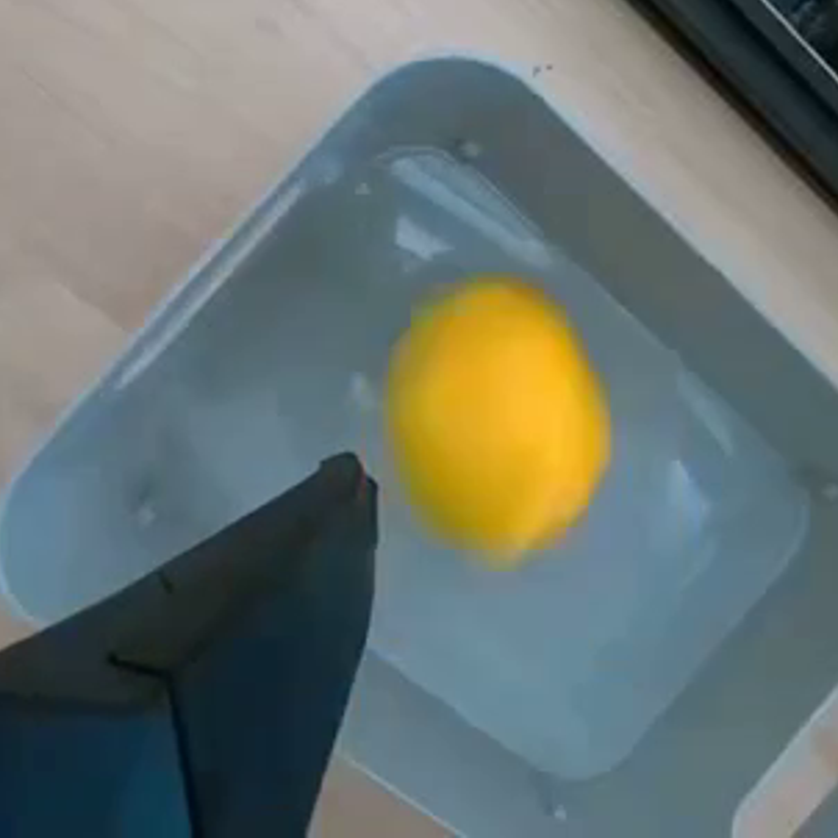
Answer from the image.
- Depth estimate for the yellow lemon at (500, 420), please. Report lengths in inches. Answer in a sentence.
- Measured from the camera, the yellow lemon at (500, 420) is 8.1 inches away.
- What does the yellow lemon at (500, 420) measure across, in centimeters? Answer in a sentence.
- The width of the yellow lemon at (500, 420) is 5.1 centimeters.
